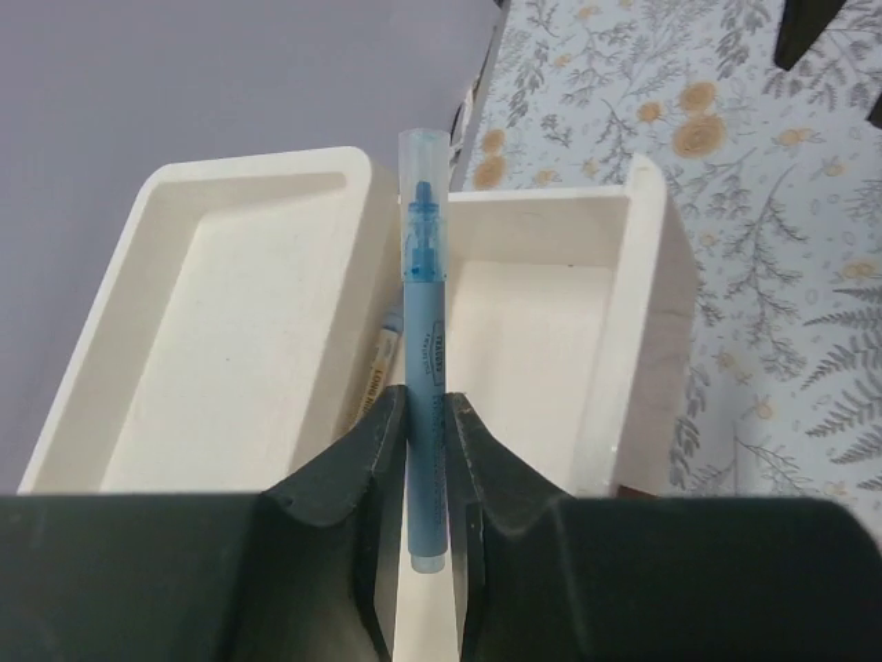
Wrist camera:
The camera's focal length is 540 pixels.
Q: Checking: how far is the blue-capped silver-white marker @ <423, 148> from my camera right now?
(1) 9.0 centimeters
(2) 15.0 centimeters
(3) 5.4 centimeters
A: 2
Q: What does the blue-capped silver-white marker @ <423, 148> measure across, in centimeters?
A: 1.1 centimeters
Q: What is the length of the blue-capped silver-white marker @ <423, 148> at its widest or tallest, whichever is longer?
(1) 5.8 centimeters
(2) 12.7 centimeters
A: 2
